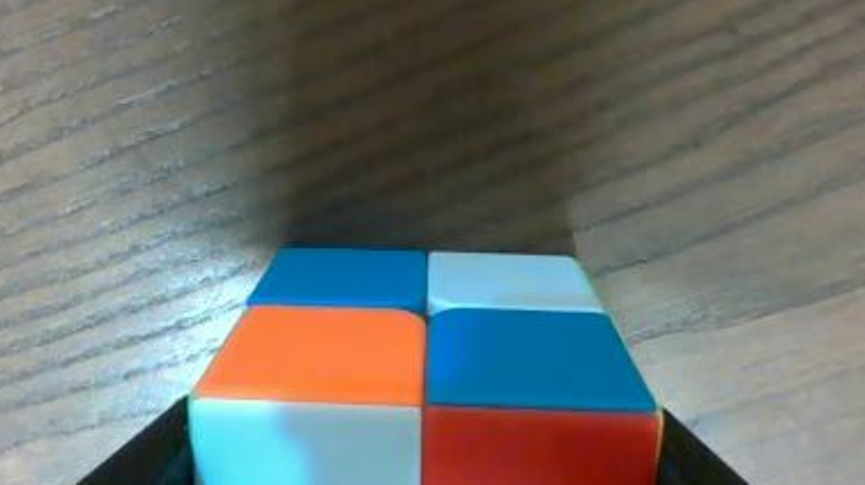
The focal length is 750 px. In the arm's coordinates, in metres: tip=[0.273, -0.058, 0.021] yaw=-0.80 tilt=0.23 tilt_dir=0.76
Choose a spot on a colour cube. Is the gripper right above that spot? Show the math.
Colour cube: at (429, 417)
Spot straight below the gripper: (417, 461)
Error right in the image: about 0.001 m
Error up in the image: about 0.016 m
Image right, in the arm's axes = (cos(yaw), sin(yaw)) = (cos(-0.80), sin(-0.80)) = (0.697, -0.717)
Image up, in the arm's axes = (-sin(yaw), cos(yaw)) = (0.717, 0.697)
Move = error right * image right + error up * image up = 0.001 * (0.697, -0.717) + 0.016 * (0.717, 0.697) = (0.012, 0.010) m
New position = tip + move = (0.273, -0.058) + (0.012, 0.010) = (0.285, -0.048) m
Length of the move = sqrt(0.012^2 + 0.010^2) = 0.016 m
Lined up (within 0.02 m)? 0.016 < 0.02, so yes
